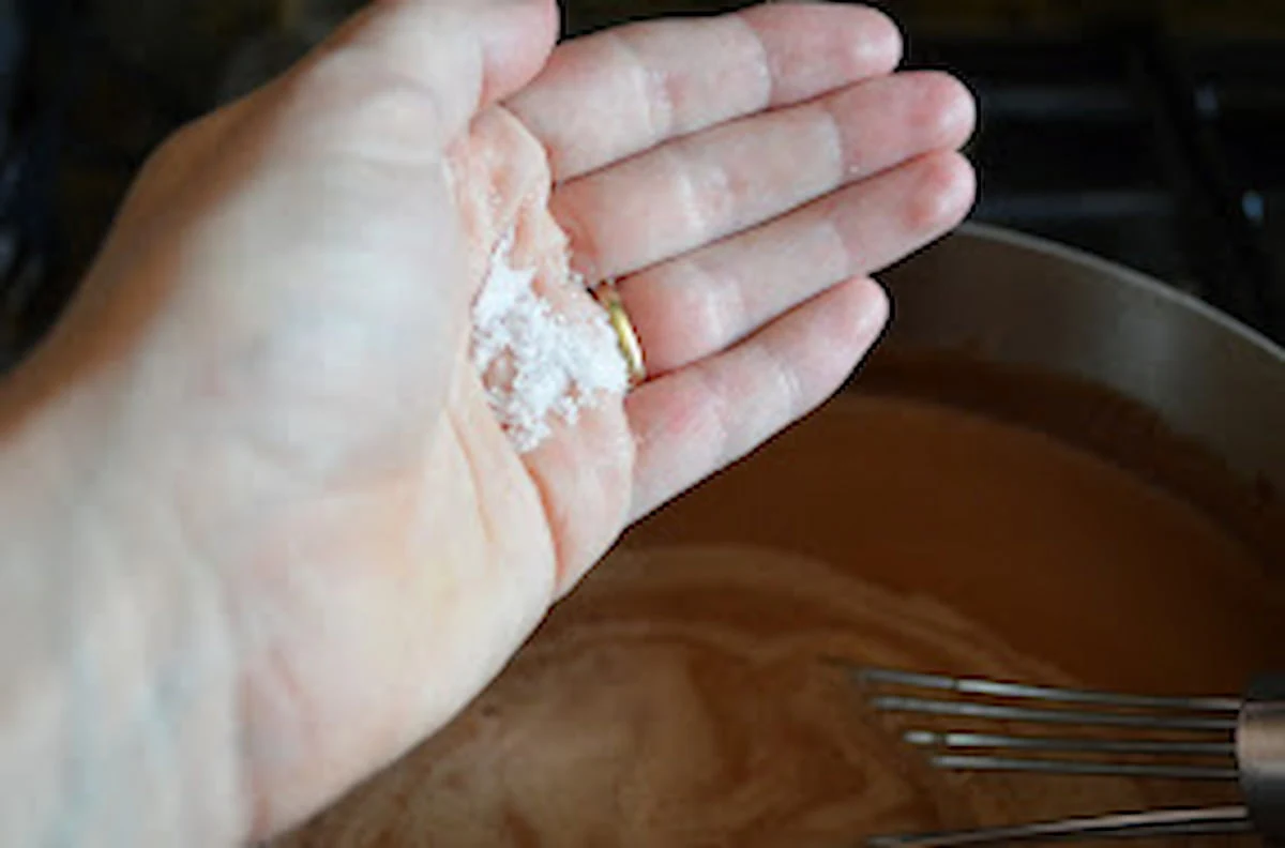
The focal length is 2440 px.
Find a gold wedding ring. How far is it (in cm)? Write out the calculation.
Position in the image: (622, 329)
Edge pixels: (604, 281), (641, 381)
Apparent size = sqrt((641 - 604)^2 + (381 - 281)^2) = 107 px
Actual size ≈ 1.8 cm
Distance = focal length * actual size / apparent size = 2440 * 1.8 / 107 = 41.0 cm
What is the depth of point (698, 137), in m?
0.418
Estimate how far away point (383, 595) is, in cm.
35.8
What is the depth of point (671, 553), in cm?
48.1
